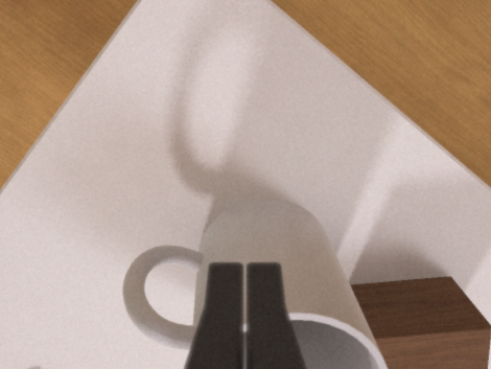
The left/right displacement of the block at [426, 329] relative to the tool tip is 4 in right.
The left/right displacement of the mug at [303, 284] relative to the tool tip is 1 in right.
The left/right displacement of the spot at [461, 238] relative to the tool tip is 5 in right.
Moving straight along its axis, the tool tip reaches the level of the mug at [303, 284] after 3 in.
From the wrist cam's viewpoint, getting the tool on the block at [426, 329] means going down.
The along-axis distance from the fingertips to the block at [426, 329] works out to 4 in.
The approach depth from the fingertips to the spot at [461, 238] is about 6 in.
